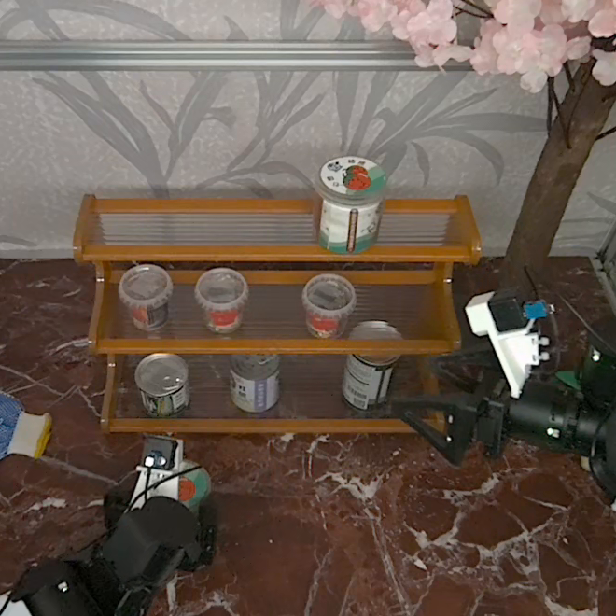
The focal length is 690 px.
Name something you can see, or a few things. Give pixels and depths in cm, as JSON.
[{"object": "purple flower seed can", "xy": [256, 382], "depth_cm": 95.7}]
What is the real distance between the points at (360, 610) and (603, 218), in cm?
81.2
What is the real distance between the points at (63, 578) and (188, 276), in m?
0.42
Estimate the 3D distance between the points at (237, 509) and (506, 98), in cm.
73.0
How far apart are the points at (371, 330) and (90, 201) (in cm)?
41.0
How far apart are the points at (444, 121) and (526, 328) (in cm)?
57.6
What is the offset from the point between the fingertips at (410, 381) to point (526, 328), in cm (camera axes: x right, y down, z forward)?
8.1, -5.5, -8.9
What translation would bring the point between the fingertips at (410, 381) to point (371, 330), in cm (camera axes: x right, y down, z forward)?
0.5, -4.4, 25.0
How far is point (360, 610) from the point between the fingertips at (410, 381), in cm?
33.9
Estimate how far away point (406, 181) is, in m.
1.17
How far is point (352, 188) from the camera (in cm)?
78.3
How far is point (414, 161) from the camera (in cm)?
113.8
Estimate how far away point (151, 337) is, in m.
0.95
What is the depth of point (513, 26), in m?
0.64
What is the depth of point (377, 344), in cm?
93.2
